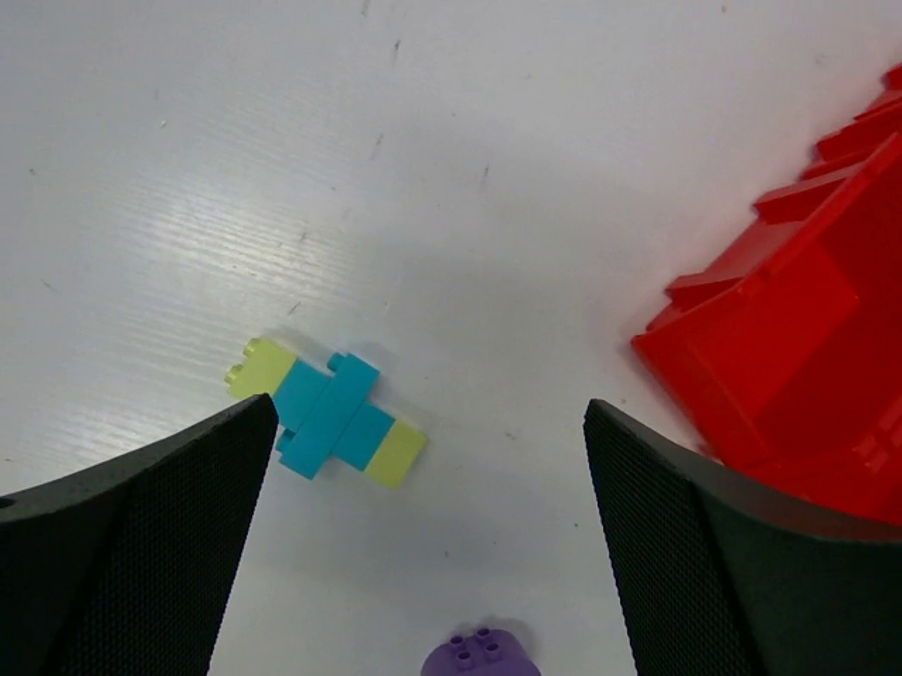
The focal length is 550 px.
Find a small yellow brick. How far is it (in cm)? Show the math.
Pixel: (268, 365)
Edges: (243, 361), (278, 385)
Apparent span = √((278 - 243)² + (385 - 361)²) = 42 px
True span ≈ 2.0 cm
Depth = focal length · true span / apparent span = 550 · 2.0 / 42 = 26.2 cm
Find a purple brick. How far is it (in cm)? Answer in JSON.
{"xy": [486, 654], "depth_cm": 29.7}
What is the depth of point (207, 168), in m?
0.29
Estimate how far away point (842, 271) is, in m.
0.38
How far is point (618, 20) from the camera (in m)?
0.34
